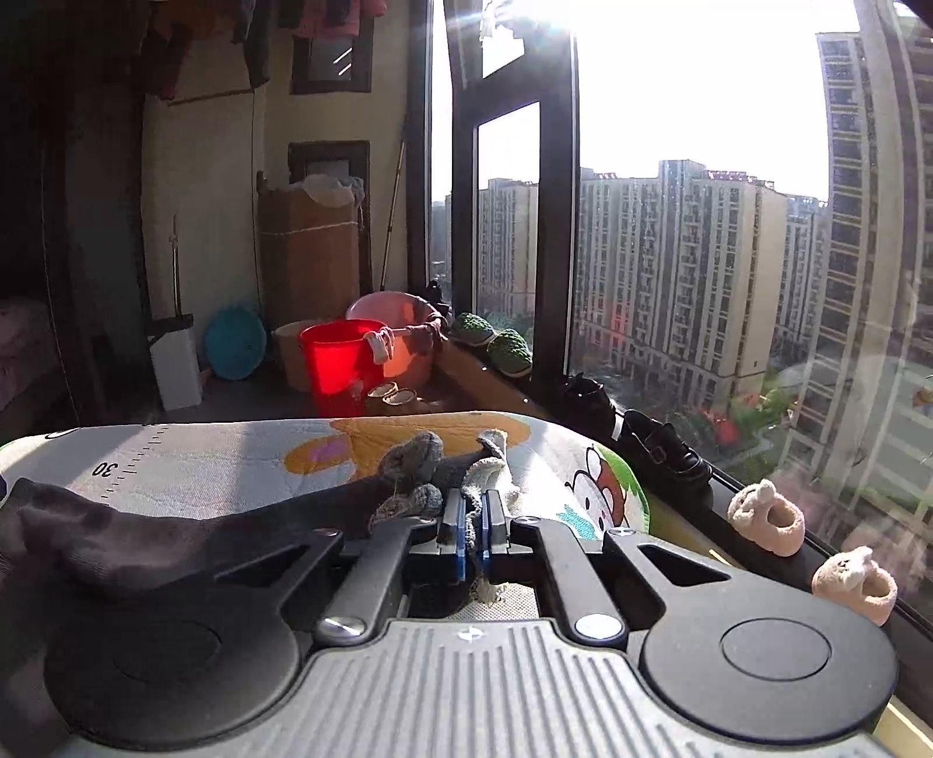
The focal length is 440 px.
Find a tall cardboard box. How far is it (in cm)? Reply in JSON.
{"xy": [309, 243], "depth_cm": 178.6}
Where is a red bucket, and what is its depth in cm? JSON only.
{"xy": [338, 356], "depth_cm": 141.8}
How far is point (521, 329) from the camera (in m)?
1.48
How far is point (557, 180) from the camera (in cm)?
103.4
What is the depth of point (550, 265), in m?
1.13
